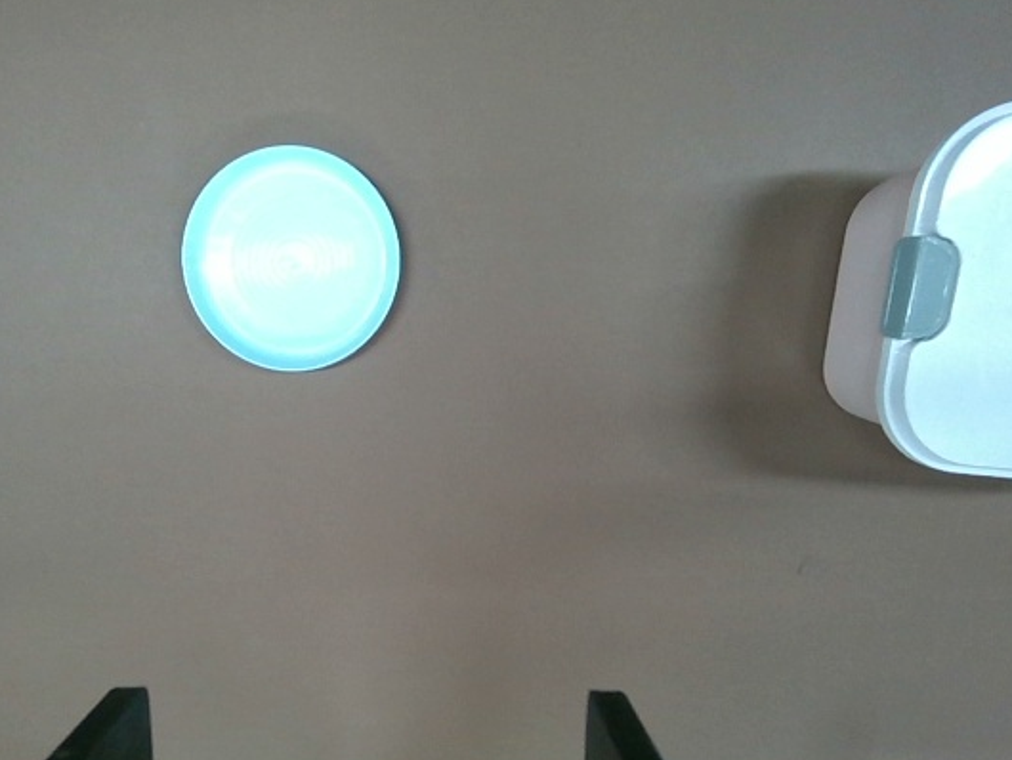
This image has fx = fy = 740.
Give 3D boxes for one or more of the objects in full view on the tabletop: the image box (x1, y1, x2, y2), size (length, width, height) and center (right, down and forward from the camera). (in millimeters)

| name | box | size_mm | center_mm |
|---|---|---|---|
| light blue round lid | [181, 145, 401, 370] | [178, 178, 17] | [-181, -102, 627] |

